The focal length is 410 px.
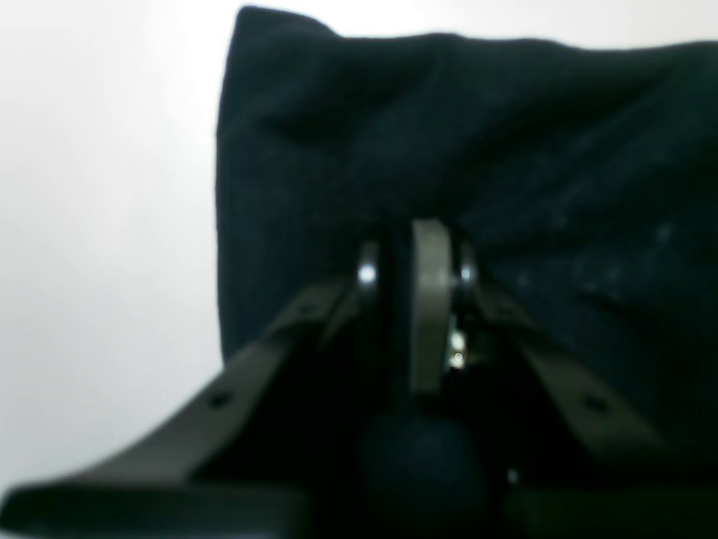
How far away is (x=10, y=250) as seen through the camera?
13.5cm

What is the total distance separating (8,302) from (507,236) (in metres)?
0.151

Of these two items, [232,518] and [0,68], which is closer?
[232,518]

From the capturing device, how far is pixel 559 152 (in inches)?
4.55

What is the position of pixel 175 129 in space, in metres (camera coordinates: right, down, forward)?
(-0.056, -0.044, 0.134)

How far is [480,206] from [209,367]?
3.74 inches

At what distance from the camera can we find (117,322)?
0.431 feet

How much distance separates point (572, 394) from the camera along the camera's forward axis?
0.061m

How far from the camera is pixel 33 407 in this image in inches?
5.23

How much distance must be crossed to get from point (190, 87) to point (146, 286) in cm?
6.3

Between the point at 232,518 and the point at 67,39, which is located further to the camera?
the point at 67,39

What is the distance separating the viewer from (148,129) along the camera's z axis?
13.5cm

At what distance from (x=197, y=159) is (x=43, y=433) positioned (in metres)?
0.095

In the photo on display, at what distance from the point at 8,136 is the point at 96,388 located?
0.270ft

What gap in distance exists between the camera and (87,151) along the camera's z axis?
0.136m

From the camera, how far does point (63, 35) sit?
0.139 meters

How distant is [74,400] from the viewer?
0.432ft

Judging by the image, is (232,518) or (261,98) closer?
(232,518)

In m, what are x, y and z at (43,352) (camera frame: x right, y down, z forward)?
(-0.094, 0.025, 0.133)

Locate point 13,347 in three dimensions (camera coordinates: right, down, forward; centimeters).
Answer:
(-10.3, 2.4, 13.4)

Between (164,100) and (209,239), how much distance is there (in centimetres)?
4.7
